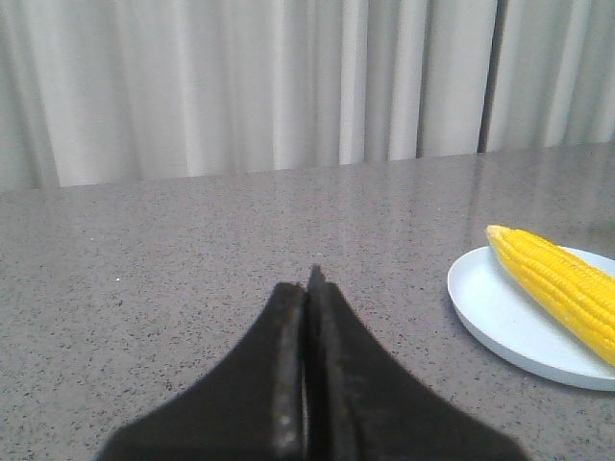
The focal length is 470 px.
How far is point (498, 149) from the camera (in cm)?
83.9
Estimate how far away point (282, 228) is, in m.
0.556
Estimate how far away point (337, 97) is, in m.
0.741
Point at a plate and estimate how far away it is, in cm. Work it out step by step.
Location: (494, 307)
Edges: (454, 264), (581, 387)
Apparent span = √((581 - 454)² + (387 - 264)²) = 177 px
True span ≈ 14.1 cm
Distance from the camera = focal length × true span / apparent span = 470 × 14.1 / 177 = 37.4 cm
